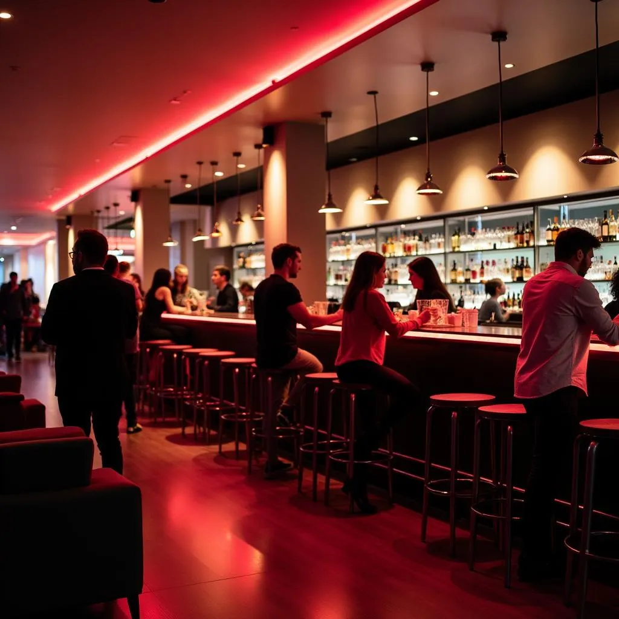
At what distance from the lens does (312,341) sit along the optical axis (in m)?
6.12

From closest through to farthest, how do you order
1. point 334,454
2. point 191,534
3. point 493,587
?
point 493,587, point 191,534, point 334,454

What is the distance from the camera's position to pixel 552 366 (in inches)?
131

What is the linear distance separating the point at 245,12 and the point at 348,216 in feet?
17.8

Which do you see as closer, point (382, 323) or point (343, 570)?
point (343, 570)

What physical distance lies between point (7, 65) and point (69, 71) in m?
0.49

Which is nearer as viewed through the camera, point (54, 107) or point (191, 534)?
point (191, 534)

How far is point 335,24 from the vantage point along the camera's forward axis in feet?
18.1

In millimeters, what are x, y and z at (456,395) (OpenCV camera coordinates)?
(786, 457, 4004)

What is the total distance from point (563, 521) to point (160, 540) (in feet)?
7.05

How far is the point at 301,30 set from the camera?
5621mm

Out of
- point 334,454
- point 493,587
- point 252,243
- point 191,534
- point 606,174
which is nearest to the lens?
point 493,587

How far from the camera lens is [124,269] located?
27.3 feet

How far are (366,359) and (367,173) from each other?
599 centimetres

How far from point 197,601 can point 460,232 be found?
657 centimetres

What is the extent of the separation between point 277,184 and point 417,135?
215 centimetres

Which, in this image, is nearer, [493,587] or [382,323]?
[493,587]

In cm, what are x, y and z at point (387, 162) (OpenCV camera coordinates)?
(101, -188, 963)

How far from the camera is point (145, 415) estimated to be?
8.45m

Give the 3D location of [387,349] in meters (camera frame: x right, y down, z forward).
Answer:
(0.54, 0.28, 5.20)

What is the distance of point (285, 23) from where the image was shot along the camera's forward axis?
17.9ft

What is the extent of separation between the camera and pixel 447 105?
24.8ft

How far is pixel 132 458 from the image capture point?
20.3 feet
